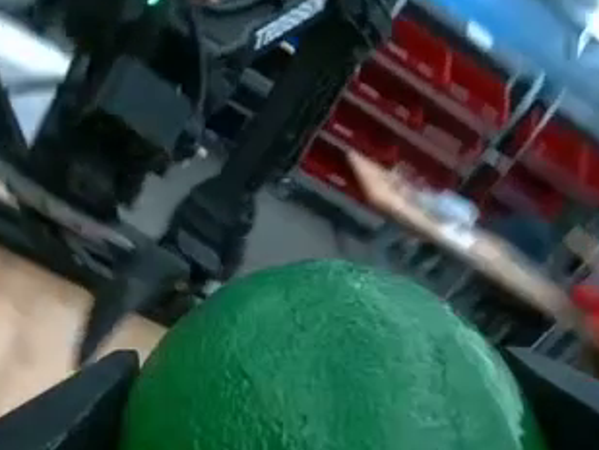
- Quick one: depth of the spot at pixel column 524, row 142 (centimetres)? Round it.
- 442 centimetres
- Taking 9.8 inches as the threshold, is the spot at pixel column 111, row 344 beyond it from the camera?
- Yes
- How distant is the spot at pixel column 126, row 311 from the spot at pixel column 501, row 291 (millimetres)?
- 3238 millimetres
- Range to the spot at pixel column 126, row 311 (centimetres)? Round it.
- 31 centimetres
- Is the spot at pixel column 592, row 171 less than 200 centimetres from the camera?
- No
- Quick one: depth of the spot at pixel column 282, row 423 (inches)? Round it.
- 3 inches
